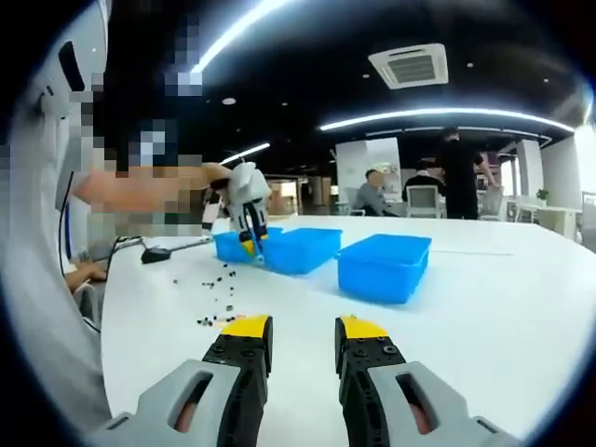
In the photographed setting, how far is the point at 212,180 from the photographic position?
36.1 centimetres

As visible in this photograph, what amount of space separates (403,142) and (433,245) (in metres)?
4.711

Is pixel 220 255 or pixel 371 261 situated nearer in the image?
pixel 371 261

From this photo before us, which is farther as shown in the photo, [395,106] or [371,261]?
[395,106]

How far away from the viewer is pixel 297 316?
21.7 centimetres

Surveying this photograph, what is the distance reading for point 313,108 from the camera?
10.313 feet

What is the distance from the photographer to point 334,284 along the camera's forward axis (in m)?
0.297

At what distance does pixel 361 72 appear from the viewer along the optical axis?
6.418ft

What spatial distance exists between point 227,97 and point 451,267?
134.45 inches

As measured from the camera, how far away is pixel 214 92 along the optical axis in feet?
7.515

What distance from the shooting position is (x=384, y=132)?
416.4 centimetres

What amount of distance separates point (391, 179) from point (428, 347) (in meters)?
4.035

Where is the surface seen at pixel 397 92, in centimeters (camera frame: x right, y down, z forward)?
(148.1, -208.2, 231.7)

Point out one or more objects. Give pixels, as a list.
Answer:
- white table [484, 307]

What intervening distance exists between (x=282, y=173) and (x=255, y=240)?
420.9 centimetres

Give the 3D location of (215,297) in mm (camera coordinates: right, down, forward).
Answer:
(-133, 111, 263)

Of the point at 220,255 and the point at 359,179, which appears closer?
the point at 220,255

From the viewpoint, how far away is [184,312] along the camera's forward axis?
212 mm
